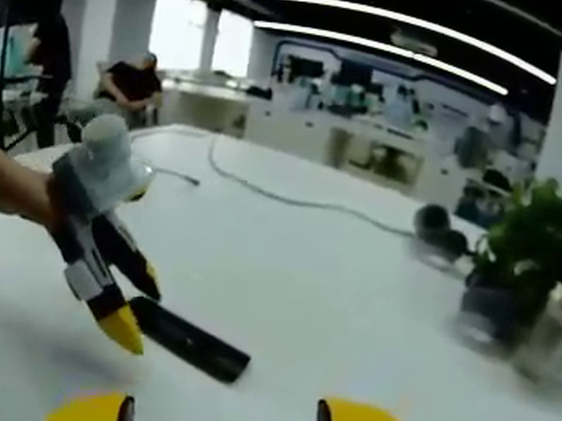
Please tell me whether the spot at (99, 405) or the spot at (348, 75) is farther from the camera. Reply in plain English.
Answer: The spot at (348, 75) is farther.
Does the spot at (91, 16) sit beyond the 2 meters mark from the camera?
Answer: yes
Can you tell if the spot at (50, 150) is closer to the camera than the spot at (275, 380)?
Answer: no
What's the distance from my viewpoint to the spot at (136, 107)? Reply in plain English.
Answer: Looks like 2.11 meters.
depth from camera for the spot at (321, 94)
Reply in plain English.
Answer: 5.18 meters from the camera.
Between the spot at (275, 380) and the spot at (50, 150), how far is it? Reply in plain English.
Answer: My estimate is 0.85 meters.
